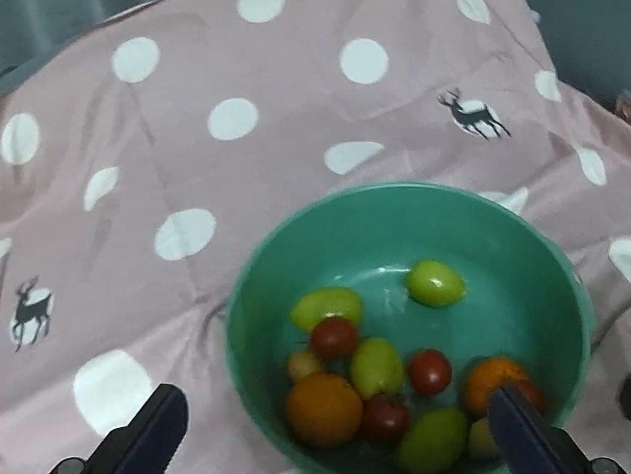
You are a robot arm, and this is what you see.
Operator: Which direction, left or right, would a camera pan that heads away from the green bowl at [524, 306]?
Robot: left
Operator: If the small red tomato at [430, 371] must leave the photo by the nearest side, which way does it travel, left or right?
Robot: right
